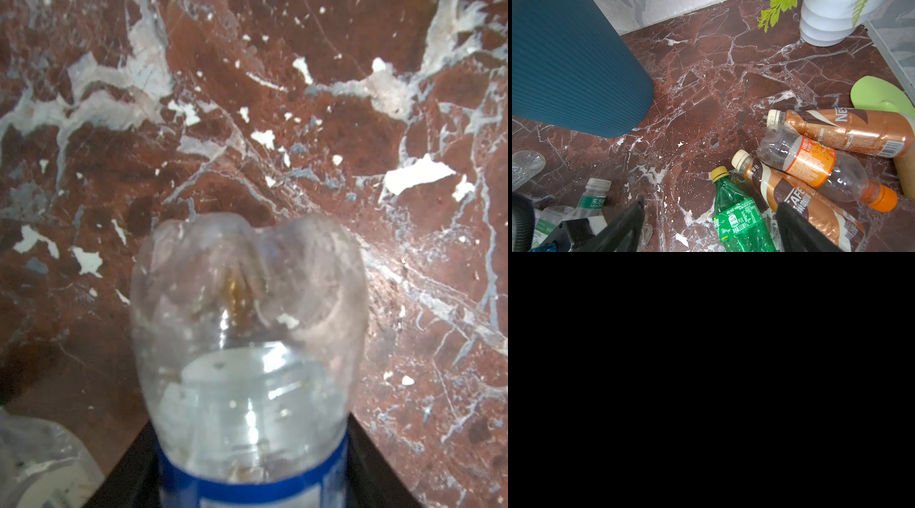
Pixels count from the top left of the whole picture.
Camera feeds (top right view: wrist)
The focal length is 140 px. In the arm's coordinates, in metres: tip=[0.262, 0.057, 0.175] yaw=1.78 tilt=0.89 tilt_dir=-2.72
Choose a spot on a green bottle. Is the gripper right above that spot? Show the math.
Green bottle: at (740, 218)
Going straight down, the gripper lands at: (731, 198)
Gap right in the picture ≈ 0.013 m
Gap up in the picture ≈ -0.023 m
Picture right, in the arm's axes = (cos(yaw), sin(yaw)) = (cos(1.78), sin(1.78)) = (-0.208, 0.978)
Picture up, in the arm's axes = (-sin(yaw), cos(yaw)) = (-0.978, -0.208)
Move = gap right * picture right + gap up * picture up = 0.013 * (-0.208, 0.978) + (-0.023) * (-0.978, -0.208) = (0.020, 0.017) m
Goal = tip + move = (0.262, 0.057) + (0.020, 0.017) = (0.282, 0.074) m
Length of the move = sqrt(0.020^2 + 0.017^2) = 0.026 m
Lined up (within 0.02 m)? 0.026 >= 0.02, so no
